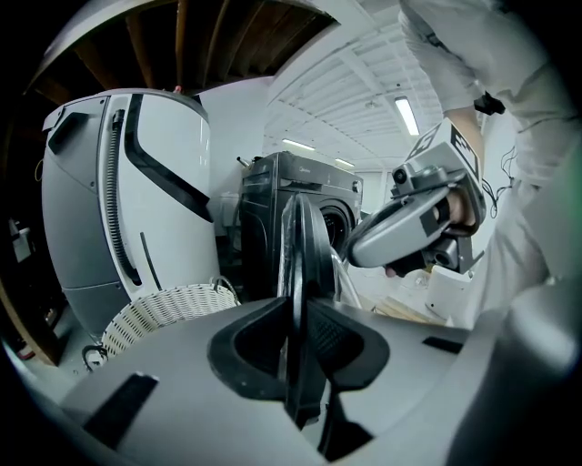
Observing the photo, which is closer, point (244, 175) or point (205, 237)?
point (205, 237)

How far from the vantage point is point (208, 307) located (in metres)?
0.40

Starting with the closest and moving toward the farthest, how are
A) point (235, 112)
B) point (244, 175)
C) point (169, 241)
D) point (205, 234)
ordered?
point (169, 241) → point (205, 234) → point (244, 175) → point (235, 112)

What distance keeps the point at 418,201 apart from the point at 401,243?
0.153 ft

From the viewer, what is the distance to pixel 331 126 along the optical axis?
2.87 metres

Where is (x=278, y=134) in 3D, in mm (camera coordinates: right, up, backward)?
(-417, 2894, -3554)

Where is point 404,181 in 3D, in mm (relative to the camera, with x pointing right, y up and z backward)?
(132, 59, -131)

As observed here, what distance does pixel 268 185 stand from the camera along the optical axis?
49.5 cm

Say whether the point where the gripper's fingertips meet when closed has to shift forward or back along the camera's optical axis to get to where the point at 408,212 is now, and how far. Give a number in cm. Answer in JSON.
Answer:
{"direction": "back", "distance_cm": 1.9}

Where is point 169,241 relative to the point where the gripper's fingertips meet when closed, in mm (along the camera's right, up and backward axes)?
(-384, 22, -224)

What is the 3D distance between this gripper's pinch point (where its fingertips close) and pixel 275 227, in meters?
0.40

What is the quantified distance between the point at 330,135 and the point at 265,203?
403.2cm

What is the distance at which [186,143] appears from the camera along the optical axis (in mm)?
329

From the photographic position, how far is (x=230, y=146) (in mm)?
1471

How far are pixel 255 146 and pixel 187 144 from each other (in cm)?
163.9

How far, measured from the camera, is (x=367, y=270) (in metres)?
2.03

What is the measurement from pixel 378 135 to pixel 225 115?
3.58m

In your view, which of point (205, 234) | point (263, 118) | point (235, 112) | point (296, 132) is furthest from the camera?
point (296, 132)

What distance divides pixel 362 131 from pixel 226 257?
13.339ft

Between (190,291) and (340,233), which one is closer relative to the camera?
(190,291)

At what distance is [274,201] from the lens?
0.47 metres

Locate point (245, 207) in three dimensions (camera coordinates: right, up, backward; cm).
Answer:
(-27.5, 14.4, -77.3)

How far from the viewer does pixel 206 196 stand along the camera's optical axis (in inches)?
17.76

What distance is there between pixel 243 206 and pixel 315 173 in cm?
51.0

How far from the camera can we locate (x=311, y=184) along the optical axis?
0.52 metres

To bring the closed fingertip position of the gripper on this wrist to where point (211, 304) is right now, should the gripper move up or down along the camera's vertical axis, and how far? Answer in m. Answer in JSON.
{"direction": "down", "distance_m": 0.199}

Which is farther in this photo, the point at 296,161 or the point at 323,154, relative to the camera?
the point at 323,154
